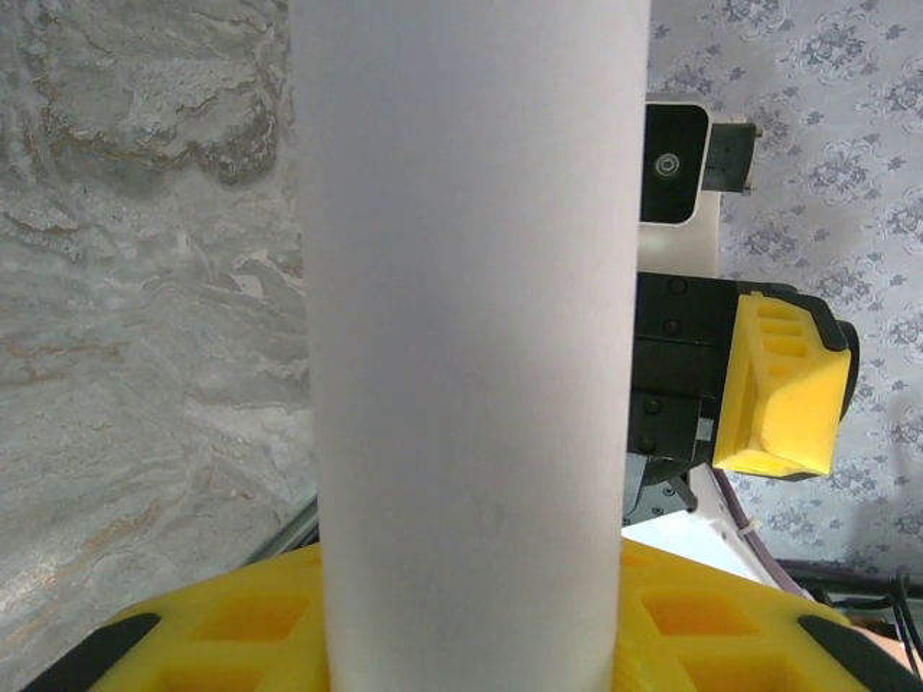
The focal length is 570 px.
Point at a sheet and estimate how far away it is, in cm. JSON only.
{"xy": [469, 332], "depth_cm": 4.4}
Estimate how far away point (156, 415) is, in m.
0.390
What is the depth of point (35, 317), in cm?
32.4
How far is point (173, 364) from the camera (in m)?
0.406
